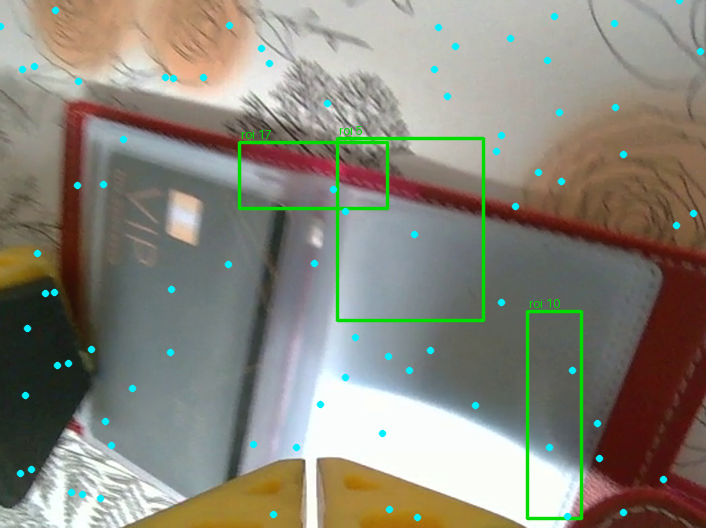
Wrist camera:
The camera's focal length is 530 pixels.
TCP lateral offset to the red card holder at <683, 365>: 6.7 cm right
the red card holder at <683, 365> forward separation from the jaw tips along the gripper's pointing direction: 0.8 cm
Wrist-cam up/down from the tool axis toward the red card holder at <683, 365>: Up
